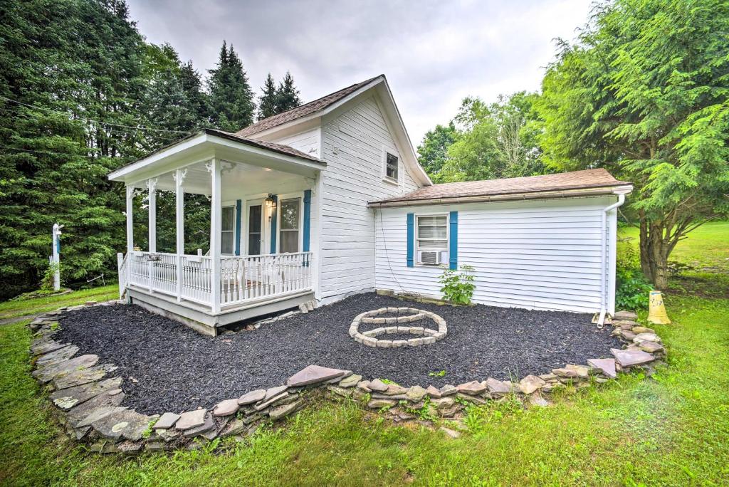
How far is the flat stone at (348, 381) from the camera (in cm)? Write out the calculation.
Edge pixels: (339, 386), (362, 376)
Real span ≈ 29.2 cm
Span in pixels = √((362 − 339)² + (386 − 376)²) = 25 px
Focal length ≈ 270 px
Distance from the camera = focal length × real span / span in pixels = 270 × 29.2 / 25 = 315.4 cm
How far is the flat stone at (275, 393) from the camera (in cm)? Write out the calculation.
Edge pixels: (263, 400), (287, 387)
Real span ≈ 29.2 cm
Span in pixels = √((287 − 263)² + (400 − 387)²) = 27 px
Distance from the camera = focal length × real span / span in pixels = 270 × 29.2 / 27 = 292.0 cm
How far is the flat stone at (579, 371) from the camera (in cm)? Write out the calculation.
Edge pixels: (565, 368), (588, 369)
Real span ≈ 29.0 cm
Span in pixels = √((588 − 565)² + (369 − 368)²) = 23 px
Distance from the camera = focal length × real span / span in pixels = 270 × 29.0 / 23 = 340.4 cm
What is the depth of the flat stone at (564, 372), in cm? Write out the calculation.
Edge pixels: (551, 372), (577, 373)
Real span ≈ 30.9 cm
Span in pixels = √((577 − 551)² + (373 − 372)²) = 26 px
Distance from the camera = focal length × real span / span in pixels = 270 × 30.9 / 26 = 320.9 cm
